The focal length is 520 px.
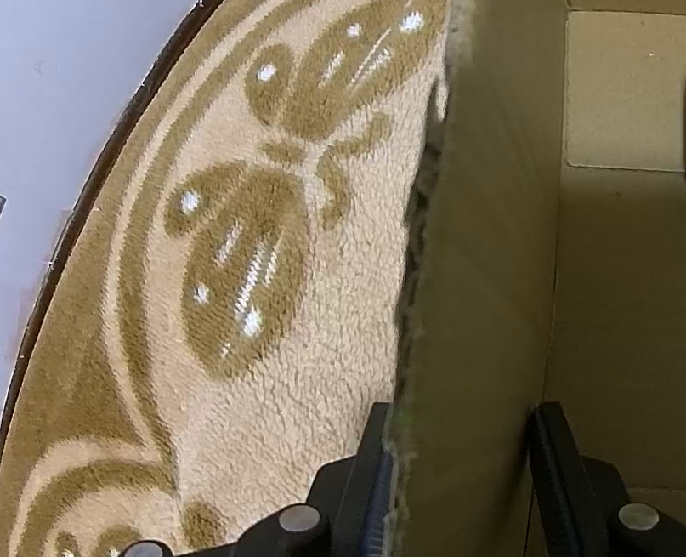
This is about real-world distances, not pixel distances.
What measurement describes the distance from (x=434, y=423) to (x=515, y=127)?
0.188 ft

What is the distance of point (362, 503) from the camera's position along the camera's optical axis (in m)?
0.084

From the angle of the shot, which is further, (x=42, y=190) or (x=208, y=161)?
(x=42, y=190)

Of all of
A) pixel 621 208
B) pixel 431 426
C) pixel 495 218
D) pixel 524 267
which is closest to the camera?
pixel 431 426

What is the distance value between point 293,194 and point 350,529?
0.161 m

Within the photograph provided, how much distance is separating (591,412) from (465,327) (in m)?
0.089

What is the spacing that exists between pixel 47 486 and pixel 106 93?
0.870m

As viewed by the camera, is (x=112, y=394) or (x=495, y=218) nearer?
(x=495, y=218)

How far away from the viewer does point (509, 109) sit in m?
0.084

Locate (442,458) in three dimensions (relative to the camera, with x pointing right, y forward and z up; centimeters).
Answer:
(1.2, 6.3, -2.3)

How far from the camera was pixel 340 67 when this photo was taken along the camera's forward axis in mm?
232

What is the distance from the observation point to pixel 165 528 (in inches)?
8.17

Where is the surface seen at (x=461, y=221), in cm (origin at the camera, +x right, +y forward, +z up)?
(1.5, 6.6, 0.7)

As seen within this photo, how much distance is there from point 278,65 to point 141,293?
0.440 ft

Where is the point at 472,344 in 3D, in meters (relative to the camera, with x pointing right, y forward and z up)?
(0.018, 0.073, -0.009)

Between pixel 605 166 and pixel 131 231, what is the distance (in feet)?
0.789

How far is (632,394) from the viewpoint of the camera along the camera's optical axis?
0.130 metres

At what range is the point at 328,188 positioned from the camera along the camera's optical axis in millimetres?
211

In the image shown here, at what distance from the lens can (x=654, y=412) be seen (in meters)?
0.125

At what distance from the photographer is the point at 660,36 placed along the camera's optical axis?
14.9cm

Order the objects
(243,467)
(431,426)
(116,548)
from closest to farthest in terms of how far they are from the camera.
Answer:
(431,426), (243,467), (116,548)

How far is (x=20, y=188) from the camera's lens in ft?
2.832

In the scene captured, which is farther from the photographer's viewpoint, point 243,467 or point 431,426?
point 243,467
